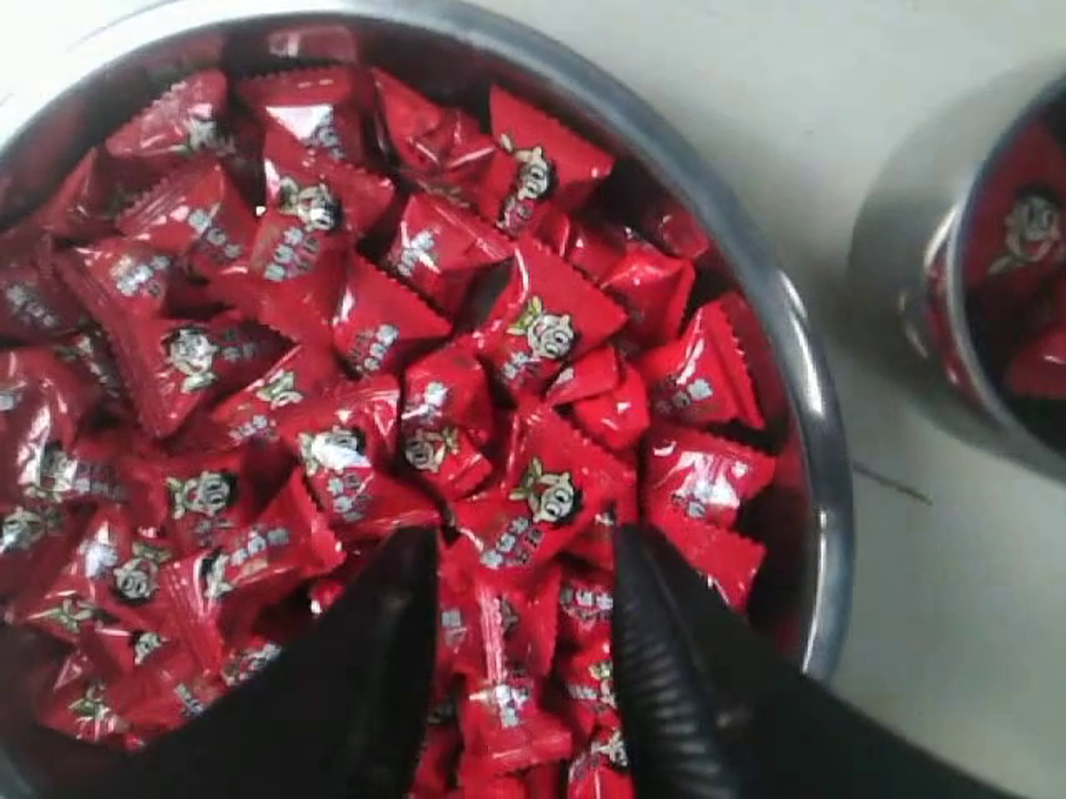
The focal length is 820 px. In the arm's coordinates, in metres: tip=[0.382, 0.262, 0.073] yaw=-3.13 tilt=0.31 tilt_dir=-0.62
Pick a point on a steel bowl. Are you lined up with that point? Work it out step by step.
Steel bowl: pixel (445, 45)
Going straight down, the gripper lands at: (594, 460)
Gap right in the picture ≈ -0.033 m
Gap up in the picture ≈ 0.086 m
Picture right, in the arm's axes = (cos(yaw), sin(yaw)) = (cos(-3.13), sin(-3.13)) = (-1.000, -0.012)
Picture up, in the arm's axes = (-sin(yaw), cos(yaw)) = (0.012, -1.000)
Move = gap right × picture right + gap up × picture up = -0.033 × (-1.000, -0.012) + 0.086 × (0.012, -1.000) = (0.034, -0.086) m
Target = tip + move = (0.382, 0.262) + (0.034, -0.086) = (0.416, 0.176) m
Distance to move = √(0.034² + (-0.086)²) = 0.092 m
Lined up (within 0.02 m)? 0.092 ≥ 0.02, so no
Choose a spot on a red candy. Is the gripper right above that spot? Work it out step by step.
Red candy: pixel (702, 475)
Going straight down, the gripper lands at: (594, 460)
Gap right in the picture ≈ 0.023 m
Gap up in the picture ≈ -0.003 m
Picture right, in the arm's axes = (cos(yaw), sin(yaw)) = (cos(-3.13), sin(-3.13)) = (-1.000, -0.012)
Picture up, in the arm's axes = (-sin(yaw), cos(yaw)) = (0.012, -1.000)
Move = gap right × picture right + gap up × picture up = 0.023 × (-1.000, -0.012) + (-0.003) × (0.012, -1.000) = (-0.023, 0.003) m
Target = tip + move = (0.382, 0.262) + (-0.023, 0.003) = (0.359, 0.265) m
Distance to move = √((-0.023)² + 0.003²) = 0.023 m
Lined up (within 0.02 m)? 0.023 ≥ 0.02, so no
